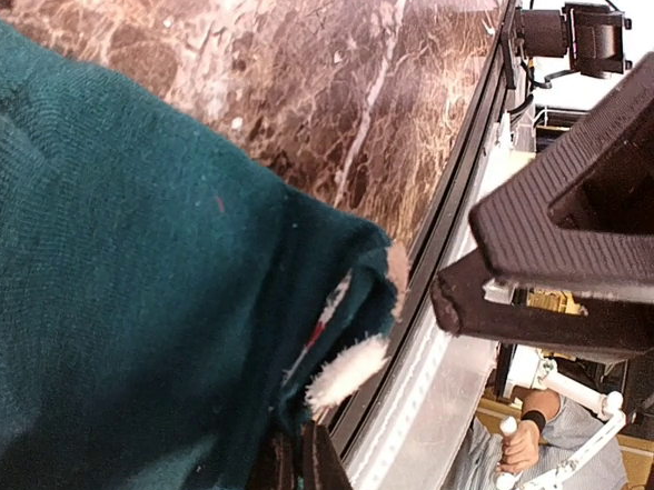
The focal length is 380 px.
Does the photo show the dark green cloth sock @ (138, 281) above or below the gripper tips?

The dark green cloth sock @ (138, 281) appears above the gripper tips in the photo.

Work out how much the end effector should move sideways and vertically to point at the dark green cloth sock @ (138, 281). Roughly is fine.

Left by 1 inch, up by 2 inches.

